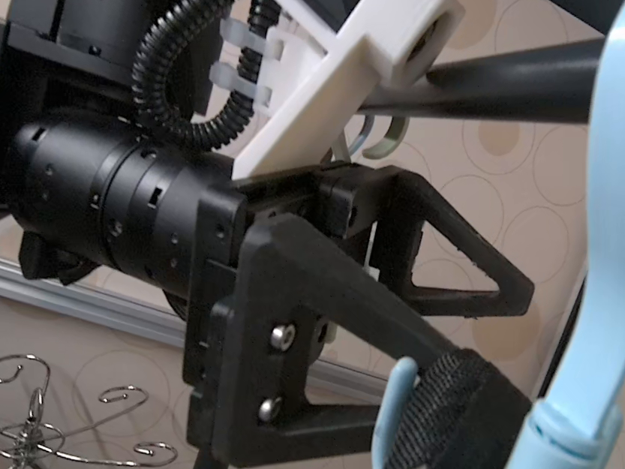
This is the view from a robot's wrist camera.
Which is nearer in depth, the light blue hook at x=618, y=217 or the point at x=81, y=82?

the light blue hook at x=618, y=217

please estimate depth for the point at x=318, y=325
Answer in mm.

145 millimeters

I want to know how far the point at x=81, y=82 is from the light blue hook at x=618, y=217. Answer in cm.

20.3 centimeters

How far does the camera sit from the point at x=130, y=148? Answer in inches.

8.3 inches

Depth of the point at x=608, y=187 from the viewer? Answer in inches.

2.5 inches

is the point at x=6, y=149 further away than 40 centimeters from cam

no

